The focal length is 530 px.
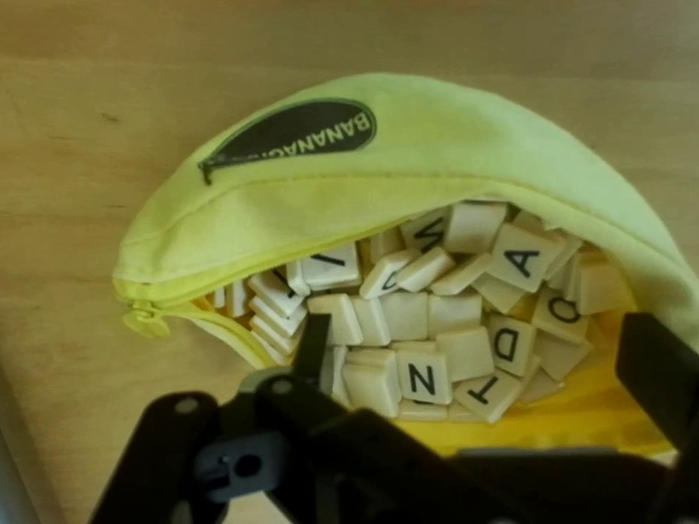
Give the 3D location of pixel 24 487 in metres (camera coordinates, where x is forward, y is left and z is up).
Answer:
(0.221, 0.130, -0.090)

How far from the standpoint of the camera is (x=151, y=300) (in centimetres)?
15.3

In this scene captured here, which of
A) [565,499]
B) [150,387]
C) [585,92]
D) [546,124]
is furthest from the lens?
[150,387]

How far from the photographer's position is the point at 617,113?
0.175 m

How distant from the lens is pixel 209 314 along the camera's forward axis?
0.171 metres

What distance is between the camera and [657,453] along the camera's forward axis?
16.2cm

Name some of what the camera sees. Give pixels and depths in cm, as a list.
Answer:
- unzipped yellow bag (456, 135): 14.5 cm

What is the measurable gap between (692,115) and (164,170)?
0.595 feet

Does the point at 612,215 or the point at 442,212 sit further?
the point at 442,212

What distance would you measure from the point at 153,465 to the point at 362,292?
0.098 m

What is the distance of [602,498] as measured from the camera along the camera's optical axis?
0.083m

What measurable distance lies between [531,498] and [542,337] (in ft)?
0.361

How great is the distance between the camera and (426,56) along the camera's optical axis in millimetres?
175

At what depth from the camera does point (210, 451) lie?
10.3 cm

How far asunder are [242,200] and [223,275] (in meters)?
0.023

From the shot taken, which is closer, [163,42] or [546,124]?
[546,124]

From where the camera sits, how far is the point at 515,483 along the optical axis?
0.087 meters

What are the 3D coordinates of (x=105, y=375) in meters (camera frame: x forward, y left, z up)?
(0.220, 0.097, -0.046)
